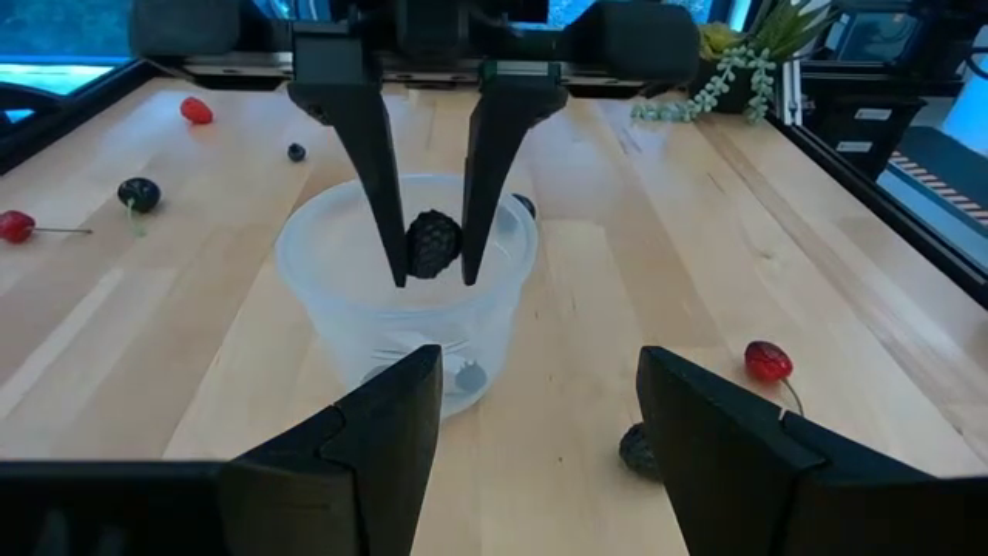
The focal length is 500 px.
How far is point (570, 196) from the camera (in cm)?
40.6
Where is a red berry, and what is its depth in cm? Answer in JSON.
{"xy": [766, 360], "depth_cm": 25.8}
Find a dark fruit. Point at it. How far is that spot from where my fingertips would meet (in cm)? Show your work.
Where the fingertips would meet: at (544, 370), depth ≈ 11.0 cm
Dark fruit: at (434, 238), depth ≈ 18.8 cm
Forward = object depth - fingertip depth = 18.8 - 11.0 = 7.8 cm
Right of the fingertips ≈ -3.4 cm
Down from the fingertips ≈ -3.6 cm
Distance = √(forward² + right² + down²) = √(7.8² + (-3.4)² + (-3.6)²) = 9.2 cm
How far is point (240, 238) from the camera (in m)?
0.342
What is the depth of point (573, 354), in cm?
27.4
